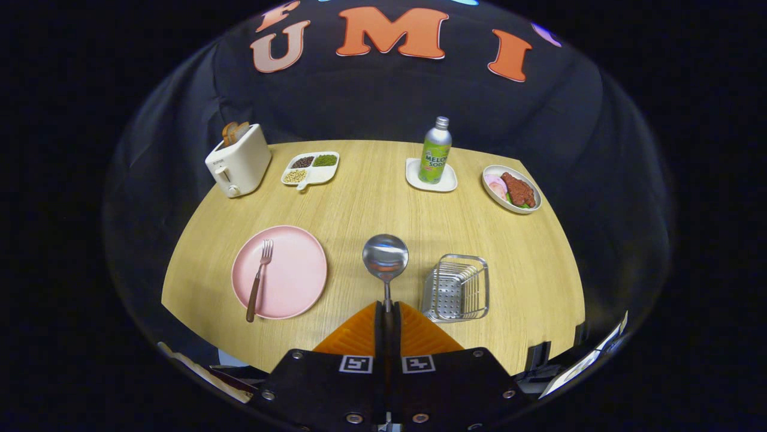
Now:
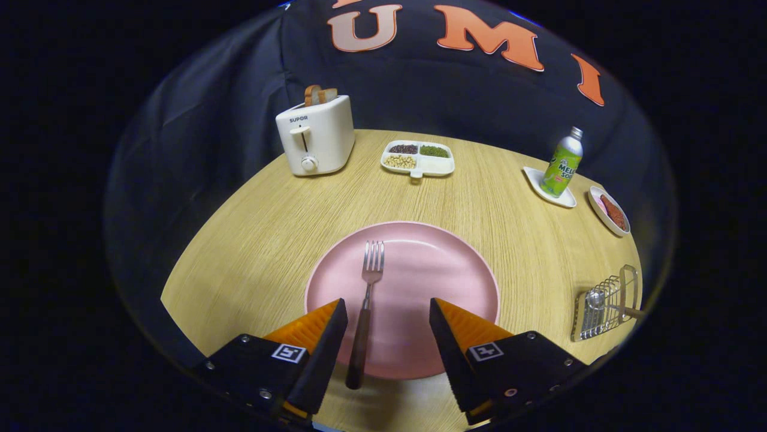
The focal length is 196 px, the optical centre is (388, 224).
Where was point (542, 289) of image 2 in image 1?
hidden
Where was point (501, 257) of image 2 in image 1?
[349, 243]
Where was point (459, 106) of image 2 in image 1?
[360, 109]
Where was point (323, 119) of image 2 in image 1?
[234, 158]
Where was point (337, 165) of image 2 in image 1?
[253, 187]
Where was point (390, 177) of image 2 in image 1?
[288, 189]
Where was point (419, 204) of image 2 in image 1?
[301, 209]
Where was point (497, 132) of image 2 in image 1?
[397, 126]
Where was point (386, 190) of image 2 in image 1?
[283, 201]
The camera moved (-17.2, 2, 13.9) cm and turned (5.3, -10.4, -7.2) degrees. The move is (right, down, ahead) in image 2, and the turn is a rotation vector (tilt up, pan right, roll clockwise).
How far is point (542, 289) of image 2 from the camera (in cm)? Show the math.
Same point in image 1: hidden, so can't triangulate
Estimated depth ≈ 19.3 cm
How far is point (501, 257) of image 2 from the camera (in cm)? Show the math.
Same point in image 1: (349, 243)
Lens distortion: too large to triangulate
Estimated depth ≈ 24.0 cm
